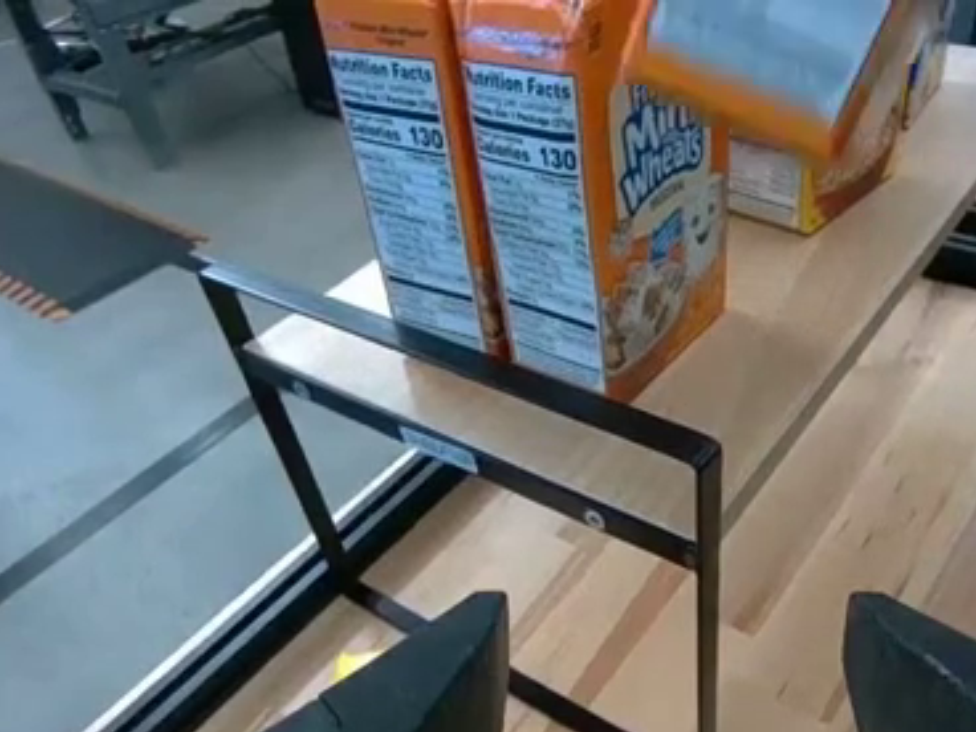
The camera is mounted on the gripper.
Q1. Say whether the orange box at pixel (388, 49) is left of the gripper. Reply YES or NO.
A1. YES.

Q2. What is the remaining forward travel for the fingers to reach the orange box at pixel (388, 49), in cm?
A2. The approach depth from the fingertips to the orange box at pixel (388, 49) is about 15.1 cm.

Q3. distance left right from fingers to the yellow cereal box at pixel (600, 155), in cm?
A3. To line the gripper up with the yellow cereal box at pixel (600, 155), it needs to move 1.3 cm left.

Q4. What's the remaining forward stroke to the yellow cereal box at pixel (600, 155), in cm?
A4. Along where the gripper points, the separation between its tips and the yellow cereal box at pixel (600, 155) is 14.0 cm.

